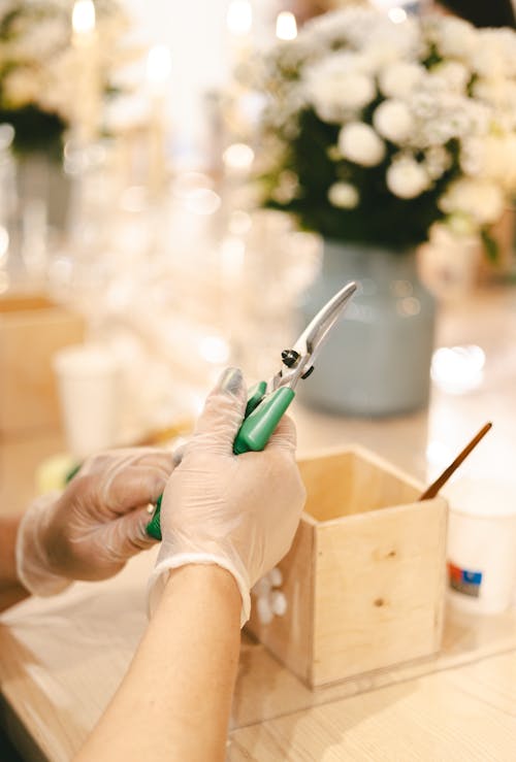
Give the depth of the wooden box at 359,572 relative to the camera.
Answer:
0.91 m.
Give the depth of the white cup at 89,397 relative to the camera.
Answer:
1.39 m.
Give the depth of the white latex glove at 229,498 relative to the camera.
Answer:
0.85 m.
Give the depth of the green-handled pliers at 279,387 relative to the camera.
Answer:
0.91 m.
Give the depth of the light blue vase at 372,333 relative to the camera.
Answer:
1.43 m.
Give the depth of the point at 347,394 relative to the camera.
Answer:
1.47 m.
